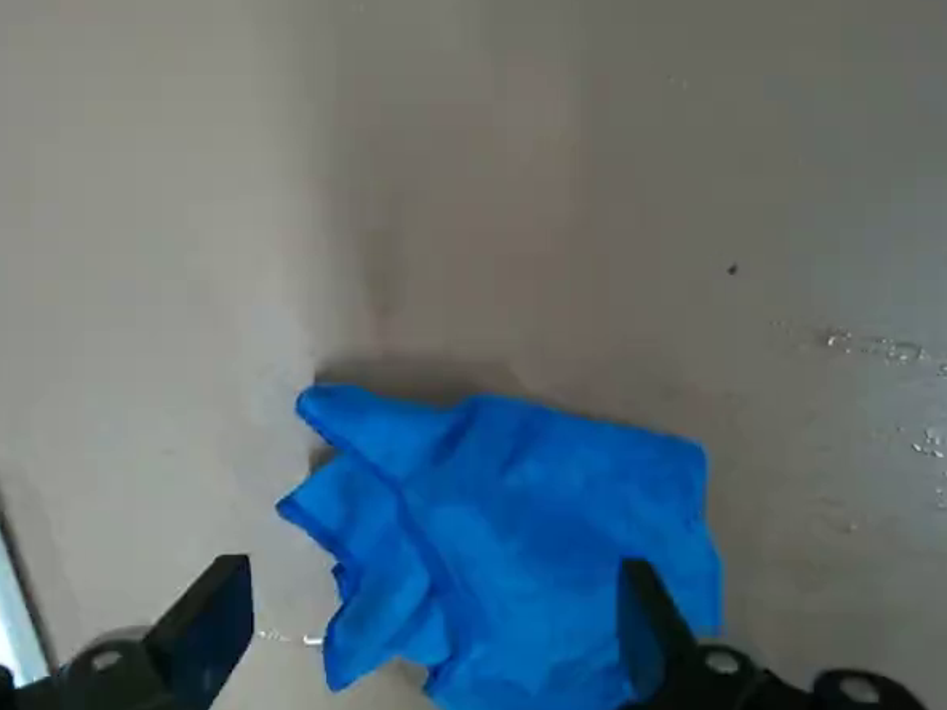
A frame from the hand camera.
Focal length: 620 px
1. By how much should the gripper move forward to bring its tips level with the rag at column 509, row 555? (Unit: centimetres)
About 5 centimetres.
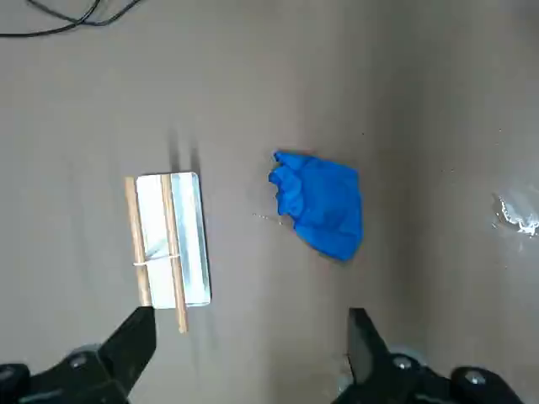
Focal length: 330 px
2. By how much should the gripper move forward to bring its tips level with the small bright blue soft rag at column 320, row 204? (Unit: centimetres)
About 40 centimetres.
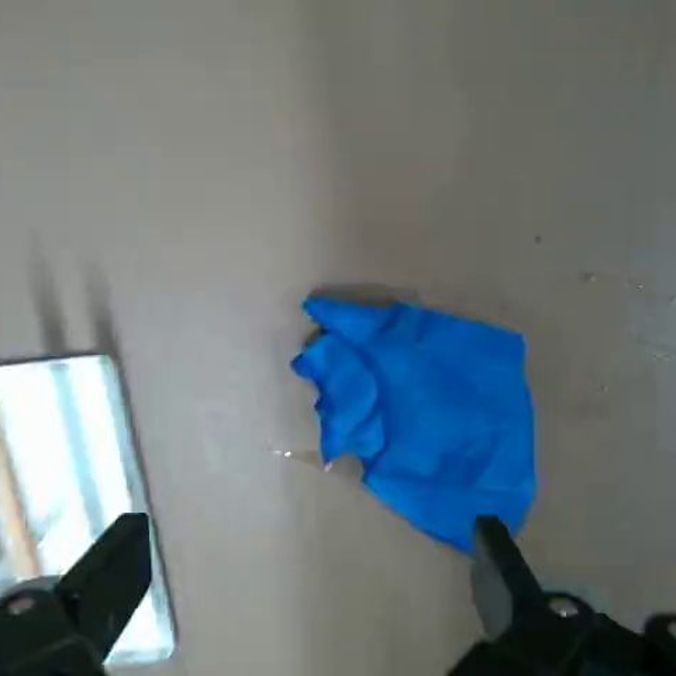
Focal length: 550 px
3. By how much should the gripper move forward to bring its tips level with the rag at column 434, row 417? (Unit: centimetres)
About 20 centimetres.
